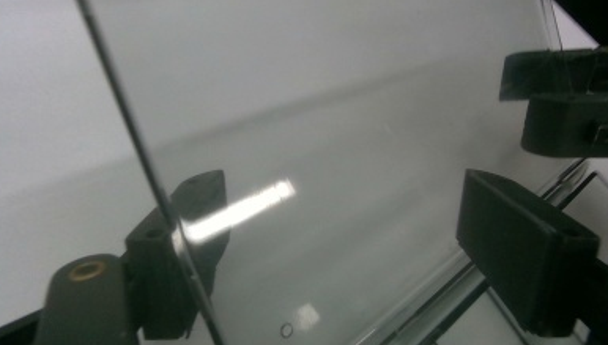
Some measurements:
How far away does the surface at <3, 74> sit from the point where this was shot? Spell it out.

five inches

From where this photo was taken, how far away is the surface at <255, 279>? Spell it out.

five inches

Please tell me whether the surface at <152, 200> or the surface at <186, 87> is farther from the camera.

the surface at <186, 87>

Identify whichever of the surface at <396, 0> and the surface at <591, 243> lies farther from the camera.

the surface at <396, 0>

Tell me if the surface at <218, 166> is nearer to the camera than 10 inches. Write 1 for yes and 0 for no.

1

